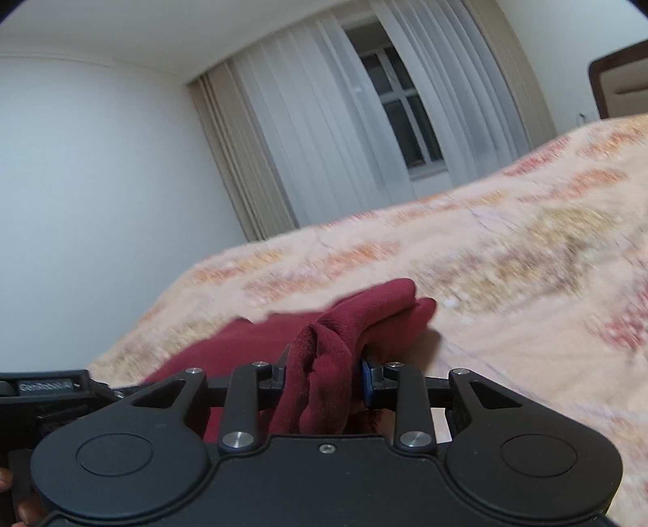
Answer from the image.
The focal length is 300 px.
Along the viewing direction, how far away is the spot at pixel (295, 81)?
2398 mm
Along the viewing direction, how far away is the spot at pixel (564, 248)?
259 mm
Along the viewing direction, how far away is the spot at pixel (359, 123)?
2456 mm
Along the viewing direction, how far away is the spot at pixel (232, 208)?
2823 mm
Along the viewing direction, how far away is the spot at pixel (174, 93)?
2250 mm
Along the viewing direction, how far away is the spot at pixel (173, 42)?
1795 mm
